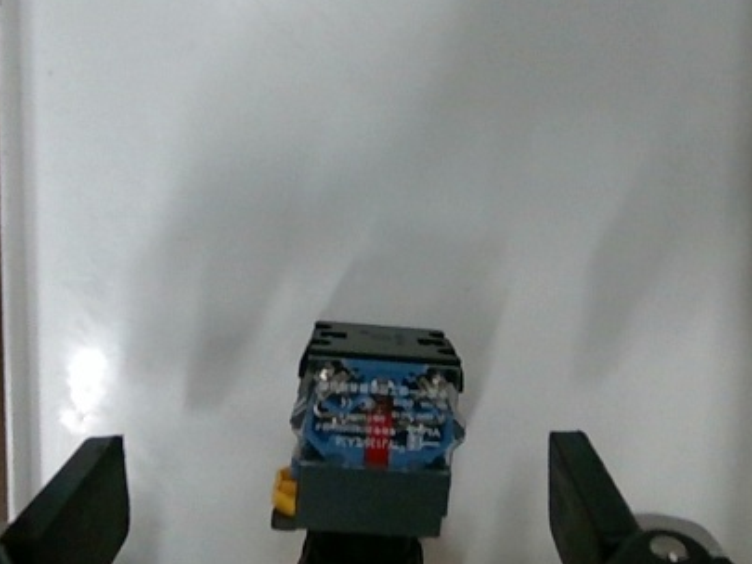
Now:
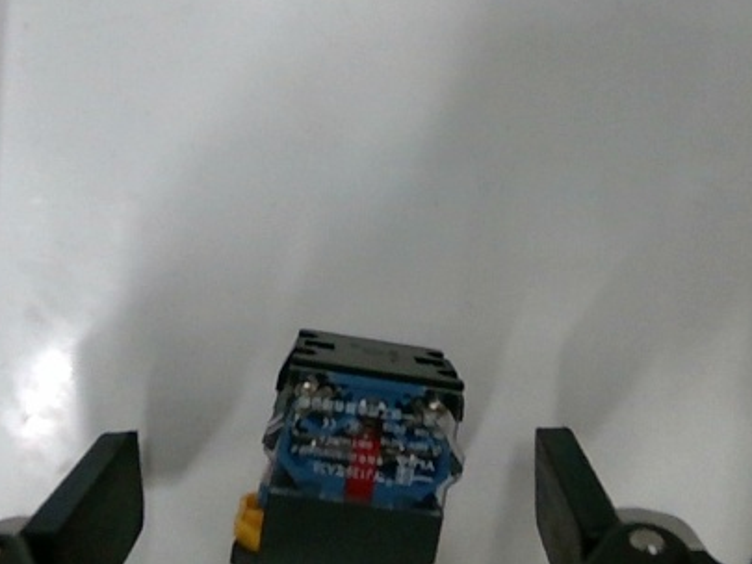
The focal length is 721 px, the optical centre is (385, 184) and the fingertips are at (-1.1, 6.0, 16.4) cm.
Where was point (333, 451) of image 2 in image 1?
[352, 426]
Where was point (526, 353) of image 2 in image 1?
[523, 315]
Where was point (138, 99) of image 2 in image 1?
[154, 130]
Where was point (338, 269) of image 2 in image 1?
[345, 264]
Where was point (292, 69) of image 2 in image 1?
[289, 91]
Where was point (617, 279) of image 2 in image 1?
[599, 243]
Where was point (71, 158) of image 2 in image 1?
[101, 187]
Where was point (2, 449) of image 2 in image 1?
[64, 446]
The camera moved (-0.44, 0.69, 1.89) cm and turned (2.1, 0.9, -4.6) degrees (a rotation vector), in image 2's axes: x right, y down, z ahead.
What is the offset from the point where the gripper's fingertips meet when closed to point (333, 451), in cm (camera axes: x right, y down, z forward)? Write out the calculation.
Same point in image 1: (352, 426)
Lens distortion: small
With the camera's turn undone = (352, 426) rotated by (-2.1, -0.9, 4.6) degrees = (319, 452)
Parallax in x = 319 − 333 = -14 px
Pixels from centre = 319 − 385 = -66 px
Depth = (focal length × move right − pixels from centre × move ahead) ÷ parallax = (721 × (-0.44) − (-66) × 1.89) ÷ (-14) = (-317.24 − (-124.74)) ÷ (-14) = -192.5 ÷ (-14) = 13.8 cm
Right of the camera = (x − centre x) × depth ÷ focal length = (333 − 385) × 13.8 ÷ 721 = -1.0 cm
Down from the camera = (y − centre y) × depth ÷ focal length = (451 − 184) × 13.8 ÷ 721 = 5.1 cm
From the fingertips = (right, down, depth) − fingertips = (-1.0, 5.1, 13.8) − (-1.1, 6.0, 16.4) = (0.1, -0.9, -2.6) cm
Would closing now pinch that exact spot? maybe
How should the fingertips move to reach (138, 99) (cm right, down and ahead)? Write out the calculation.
Same point in image 1: (154, 130)
Lens distortion: small
With the camera's turn undone = (154, 130) rotated by (-2.1, -0.9, 4.6) degrees = (146, 137)
Parallax in y = 137 − 99 = 38 px
Pixels from centre = 137 − 184 = -47 px
Depth = (focal length × move down − pixels from centre × move ahead) ÷ parallax = (721 × 0.69 − (-47) × 1.89) ÷ 38 = (497.49 − (-88.83)) ÷ 38 = 586.32 ÷ 38 = 15.4 cm
Right of the camera = (x − centre x) × depth ÷ focal length = (138 − 385) × 15.4 ÷ 721 = -5.3 cm
Down from the camera = (y − centre y) × depth ÷ focal length = (99 − 184) × 15.4 ÷ 721 = -1.8 cm
From the fingertips = (right, down, depth) − fingertips = (-5.3, -1.8, 15.4) − (-1.1, 6.0, 16.4) = (-4.2, -7.8, -1.0) cm
Would closing now pinch that exact spot? no
